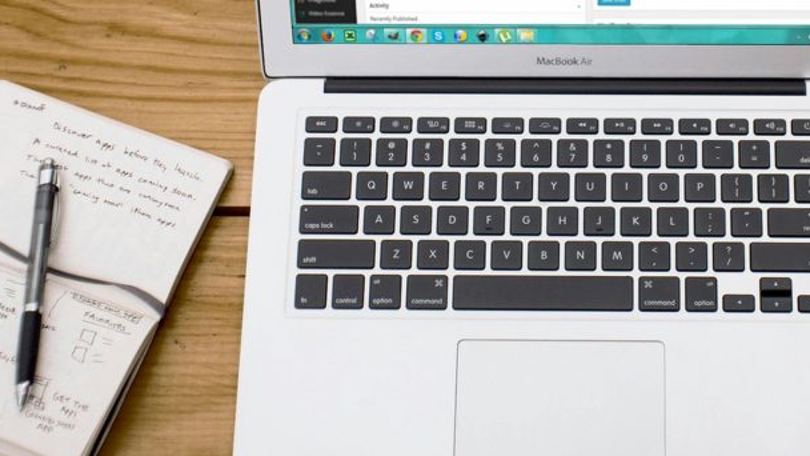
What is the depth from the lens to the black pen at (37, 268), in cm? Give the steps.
Edges: (51, 158), (21, 409)
True size across the view ~ 18.0 cm
Apparent size = sqrt((51 - 21)**2 + (409 - 158)**2) = 253 px
Focal length ~ 990 px
Distance = focal length * true size / apparent size = 990 * 18.0 / 253 = 70.4 cm
